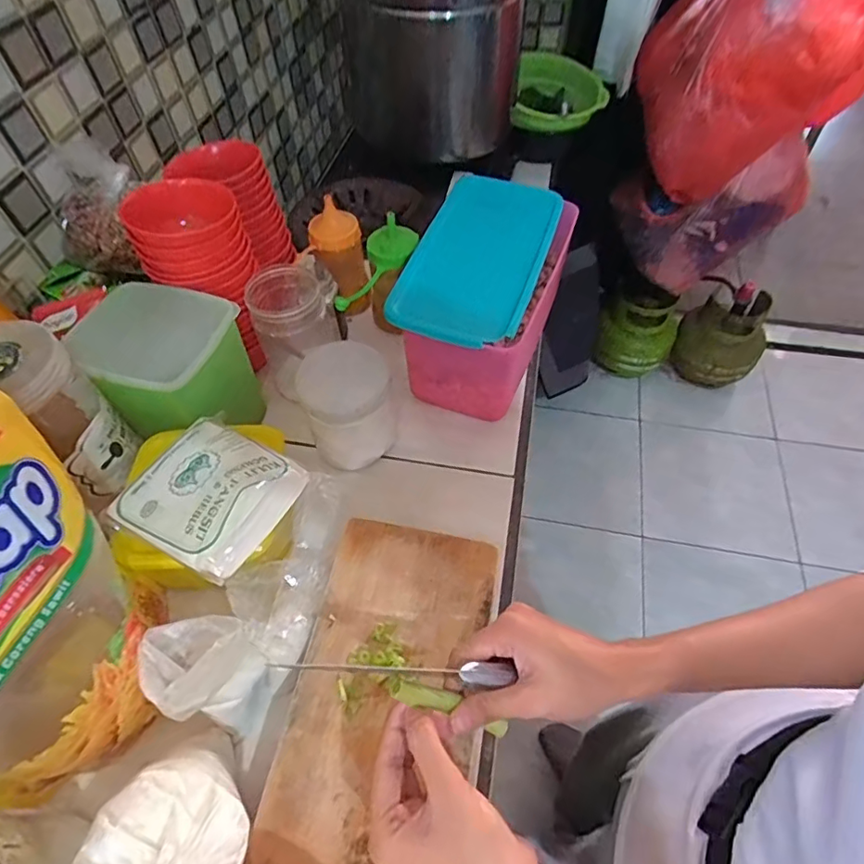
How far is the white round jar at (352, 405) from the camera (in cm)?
53.5
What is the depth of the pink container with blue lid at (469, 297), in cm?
60.9
